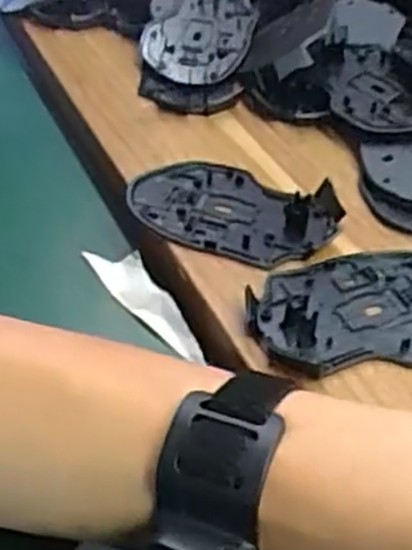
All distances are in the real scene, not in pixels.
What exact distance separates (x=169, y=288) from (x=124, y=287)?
1.26 inches

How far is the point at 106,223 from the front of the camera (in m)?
0.472

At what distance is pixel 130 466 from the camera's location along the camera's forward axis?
0.284 m

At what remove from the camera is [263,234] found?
1.433 ft

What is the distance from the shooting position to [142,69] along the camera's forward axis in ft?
1.832

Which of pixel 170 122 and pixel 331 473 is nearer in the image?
pixel 331 473

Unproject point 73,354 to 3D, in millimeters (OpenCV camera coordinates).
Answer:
(-49, 29, 308)

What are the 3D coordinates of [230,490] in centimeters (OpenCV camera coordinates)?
(0.7, 6.6, 26.3)

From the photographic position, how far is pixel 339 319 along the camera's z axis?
0.399m

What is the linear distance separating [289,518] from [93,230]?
0.826ft

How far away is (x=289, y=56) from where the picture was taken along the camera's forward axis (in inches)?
19.94

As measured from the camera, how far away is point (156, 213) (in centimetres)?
44.8

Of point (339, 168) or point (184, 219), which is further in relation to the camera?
point (339, 168)

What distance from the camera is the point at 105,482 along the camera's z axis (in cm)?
28.6

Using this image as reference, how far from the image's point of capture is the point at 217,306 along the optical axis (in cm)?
40.1

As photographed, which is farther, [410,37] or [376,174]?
[410,37]

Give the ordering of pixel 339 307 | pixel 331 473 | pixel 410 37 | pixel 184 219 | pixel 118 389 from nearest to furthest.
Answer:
pixel 331 473, pixel 118 389, pixel 339 307, pixel 184 219, pixel 410 37

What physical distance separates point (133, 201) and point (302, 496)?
9.26 inches

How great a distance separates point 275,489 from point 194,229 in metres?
0.203

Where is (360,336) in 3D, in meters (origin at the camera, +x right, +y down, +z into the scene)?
(0.073, 0.028, 0.392)

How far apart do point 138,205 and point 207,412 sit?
0.201 metres

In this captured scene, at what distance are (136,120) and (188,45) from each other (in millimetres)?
83

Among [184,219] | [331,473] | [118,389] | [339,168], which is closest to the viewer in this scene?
[331,473]
